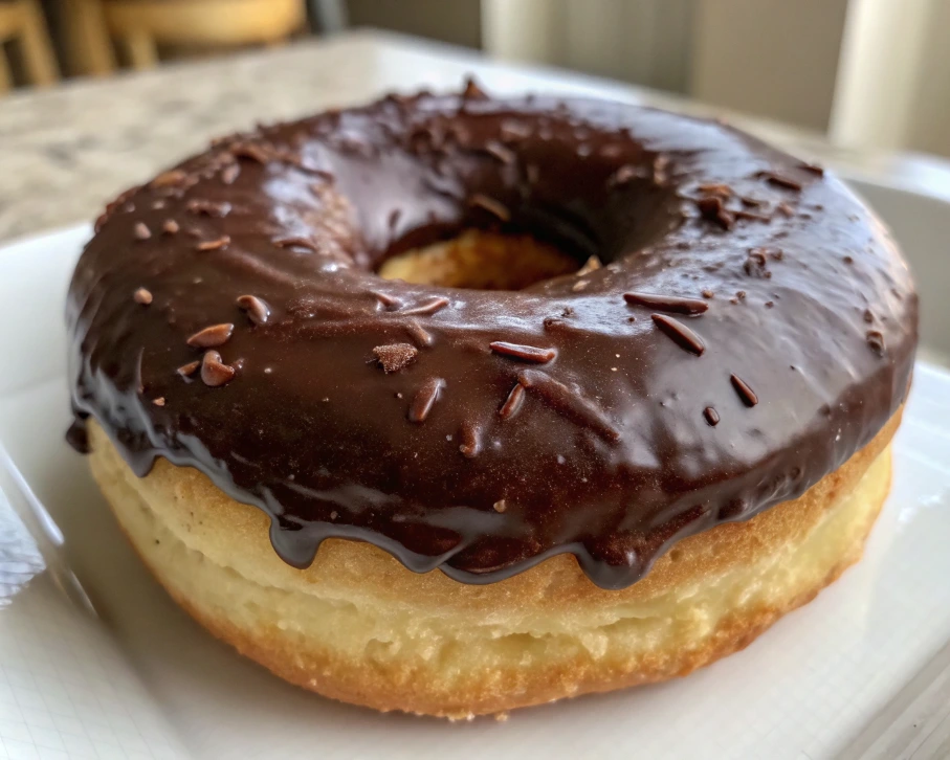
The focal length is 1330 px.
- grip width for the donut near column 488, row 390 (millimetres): 89
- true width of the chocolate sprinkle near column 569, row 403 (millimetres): 3
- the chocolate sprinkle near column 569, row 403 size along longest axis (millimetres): 12
